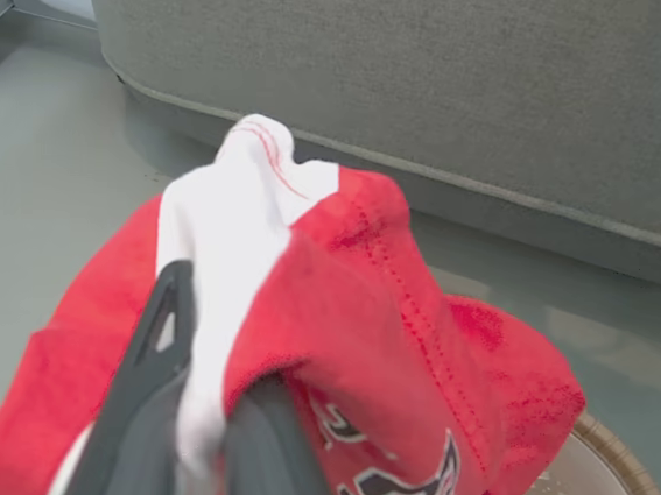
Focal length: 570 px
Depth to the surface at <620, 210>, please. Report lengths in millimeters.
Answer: Looks like 365 mm.
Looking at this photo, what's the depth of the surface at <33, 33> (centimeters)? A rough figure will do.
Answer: About 59 cm.
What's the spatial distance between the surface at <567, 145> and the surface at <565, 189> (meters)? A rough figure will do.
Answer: About 0.03 m apart.
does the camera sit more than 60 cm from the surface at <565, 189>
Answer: no
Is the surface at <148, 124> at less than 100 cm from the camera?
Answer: yes
